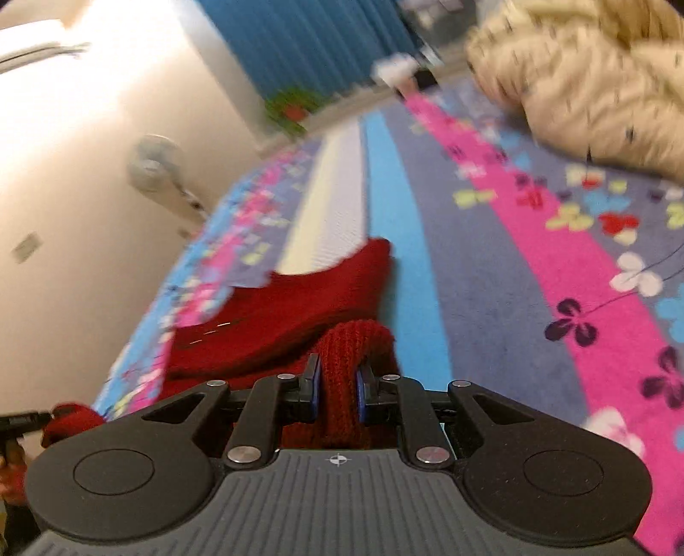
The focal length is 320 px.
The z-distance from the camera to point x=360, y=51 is 6.6 feet.
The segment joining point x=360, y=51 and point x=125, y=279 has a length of 7.7 feet.
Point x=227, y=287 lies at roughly 2.4 feet from the camera.
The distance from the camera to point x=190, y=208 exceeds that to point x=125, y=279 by 1.7 feet.
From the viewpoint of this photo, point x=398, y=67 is 5.5 feet away.
